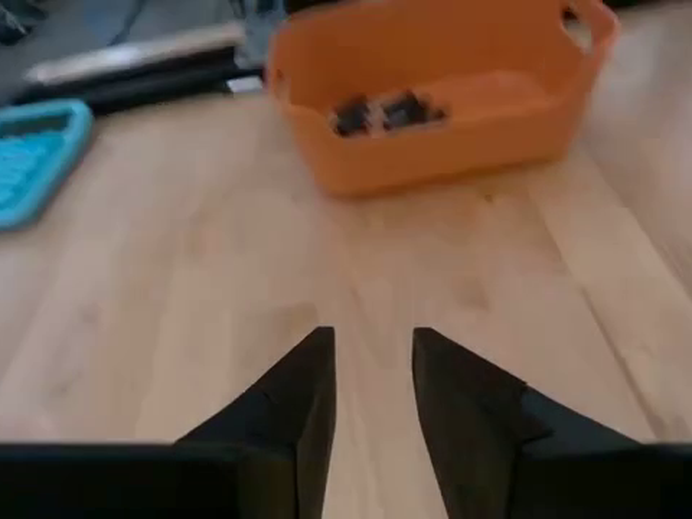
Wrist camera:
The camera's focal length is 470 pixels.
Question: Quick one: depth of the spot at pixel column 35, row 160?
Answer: 38.3 centimeters

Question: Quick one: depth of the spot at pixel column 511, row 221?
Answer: 28.0 centimeters

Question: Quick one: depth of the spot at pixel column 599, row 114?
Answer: 33.4 centimeters

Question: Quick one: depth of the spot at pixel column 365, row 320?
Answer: 25.2 centimeters

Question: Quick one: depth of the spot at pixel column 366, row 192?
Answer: 31.9 centimeters

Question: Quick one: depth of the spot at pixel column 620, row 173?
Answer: 29.1 centimeters

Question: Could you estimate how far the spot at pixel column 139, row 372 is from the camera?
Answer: 25.5 centimeters

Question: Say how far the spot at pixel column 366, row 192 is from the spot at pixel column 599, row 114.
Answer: 17.7 centimeters

